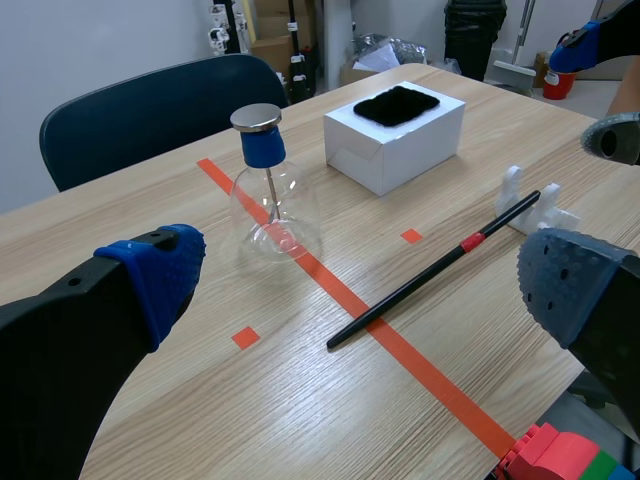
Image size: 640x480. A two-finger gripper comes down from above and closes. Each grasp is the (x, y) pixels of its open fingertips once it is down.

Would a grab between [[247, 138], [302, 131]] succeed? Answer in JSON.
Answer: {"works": false, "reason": "finger_hits_object"}

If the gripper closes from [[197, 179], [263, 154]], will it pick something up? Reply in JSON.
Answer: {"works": false, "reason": "finger_hits_object"}

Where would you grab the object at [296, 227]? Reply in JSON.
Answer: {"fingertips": [[234, 161], [295, 138]]}

